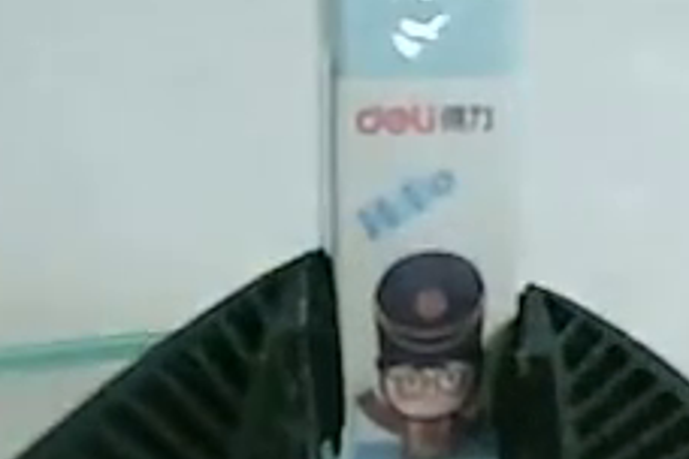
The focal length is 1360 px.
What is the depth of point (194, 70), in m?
0.381
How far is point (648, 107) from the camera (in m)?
0.376
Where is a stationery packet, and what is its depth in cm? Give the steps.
Location: (418, 149)
Edges: (339, 300), (512, 300)
Apparent span = 512 - 339 = 173 px
Real span ≈ 1.7 cm
Distance = focal length × real span / apparent span = 1360 × 1.7 / 173 = 13.4 cm
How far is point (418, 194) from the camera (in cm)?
13.3
